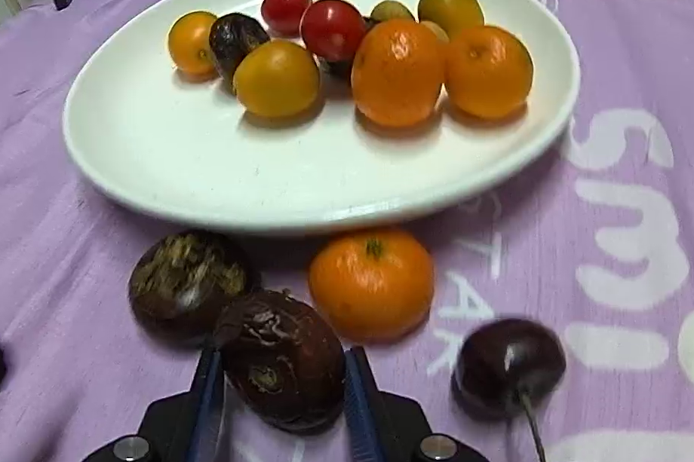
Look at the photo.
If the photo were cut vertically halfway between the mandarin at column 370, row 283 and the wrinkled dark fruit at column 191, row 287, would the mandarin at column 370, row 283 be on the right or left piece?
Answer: right
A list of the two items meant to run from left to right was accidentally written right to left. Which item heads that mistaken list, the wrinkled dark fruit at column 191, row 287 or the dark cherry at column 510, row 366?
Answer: the dark cherry
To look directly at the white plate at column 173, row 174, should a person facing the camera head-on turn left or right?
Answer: right
